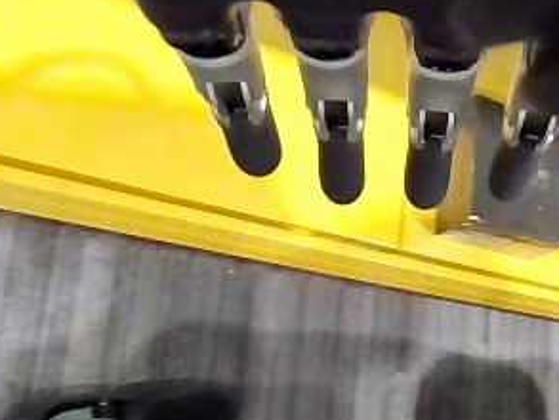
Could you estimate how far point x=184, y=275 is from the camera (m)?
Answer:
The camera is 0.608 metres from point x=184, y=275.
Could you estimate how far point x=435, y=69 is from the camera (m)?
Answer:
The camera is 0.125 metres from point x=435, y=69.
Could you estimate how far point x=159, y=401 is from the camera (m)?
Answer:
The camera is 0.569 metres from point x=159, y=401.
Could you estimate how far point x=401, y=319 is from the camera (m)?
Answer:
The camera is 0.657 metres from point x=401, y=319.
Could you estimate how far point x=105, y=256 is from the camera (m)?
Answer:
The camera is 0.596 metres from point x=105, y=256.
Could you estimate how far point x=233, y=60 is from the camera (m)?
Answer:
The camera is 0.130 metres from point x=233, y=60.
